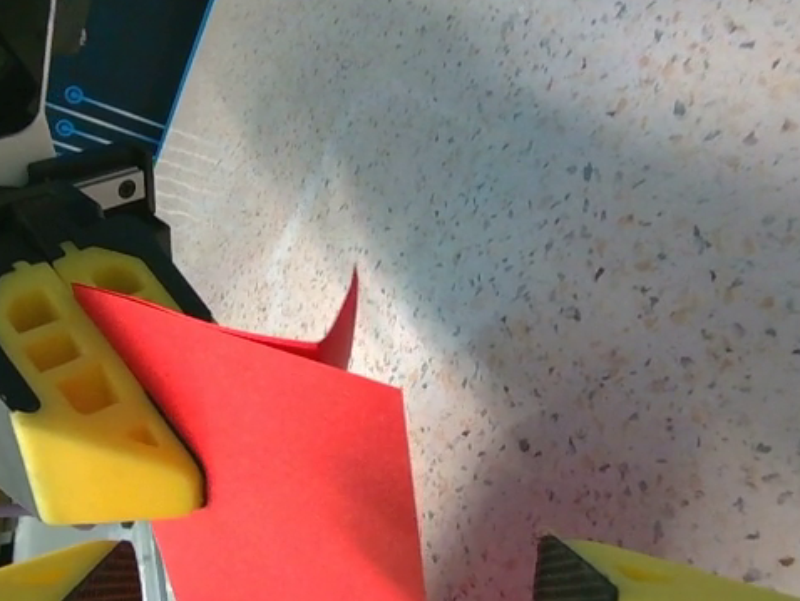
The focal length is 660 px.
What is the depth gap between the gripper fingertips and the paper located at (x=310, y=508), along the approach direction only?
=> The paper located at (x=310, y=508) is 21 mm ahead.
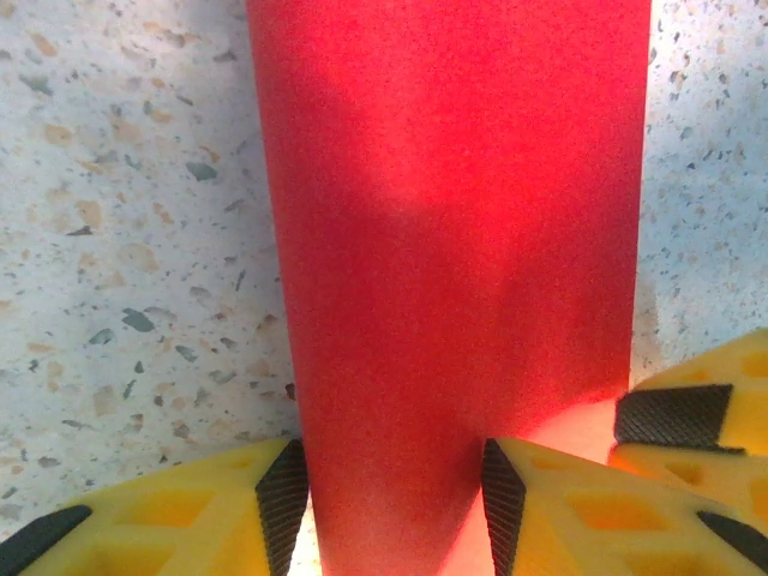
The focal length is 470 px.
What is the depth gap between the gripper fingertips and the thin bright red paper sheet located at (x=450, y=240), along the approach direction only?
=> The thin bright red paper sheet located at (x=450, y=240) is 8 mm ahead.
